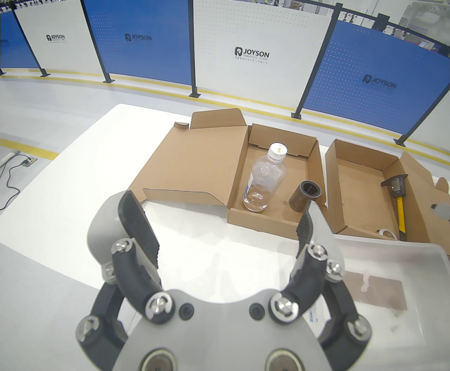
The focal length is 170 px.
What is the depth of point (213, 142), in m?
0.503
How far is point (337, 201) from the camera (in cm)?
39.6
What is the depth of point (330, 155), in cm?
51.2
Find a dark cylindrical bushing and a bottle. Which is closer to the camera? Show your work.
Dark cylindrical bushing: at (308, 189), depth ≈ 40.0 cm
Bottle: at (268, 174), depth ≈ 31.7 cm
Depths: 31.7 < 40.0
Closer to the camera: bottle
